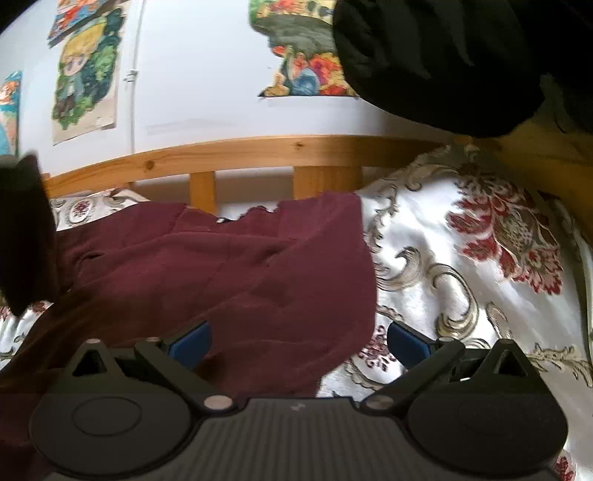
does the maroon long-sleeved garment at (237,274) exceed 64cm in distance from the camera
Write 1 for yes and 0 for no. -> 0
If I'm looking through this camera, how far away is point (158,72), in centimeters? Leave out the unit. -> 44.8
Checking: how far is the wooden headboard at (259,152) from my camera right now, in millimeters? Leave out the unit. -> 448
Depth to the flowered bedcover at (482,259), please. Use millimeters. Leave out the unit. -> 215
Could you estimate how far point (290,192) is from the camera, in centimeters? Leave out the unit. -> 49.0
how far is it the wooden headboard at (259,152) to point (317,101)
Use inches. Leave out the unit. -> 6.4
